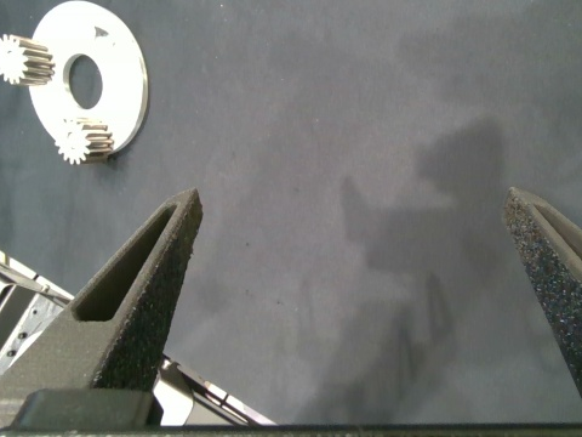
Q1. What depth would a depth sensor at the camera report for pixel 283,162?
A1. 32.7 centimeters

Q2. In this picture, how far from the camera is the disc located at 121,73?
A2. 36.0 centimeters

Q3. Does pixel 9,352 or pixel 117,285 sit farther from the camera?
A3. pixel 9,352

Q4. At what distance from the camera does pixel 119,356 appear?
A4. 7.8 centimeters

Q5. How much extra distance from the camera does pixel 109,145 have compared with pixel 439,138?
A5. 10.5 centimeters

Q6. What distance is pixel 188,75 from the camera at?
A6. 34.5 centimeters

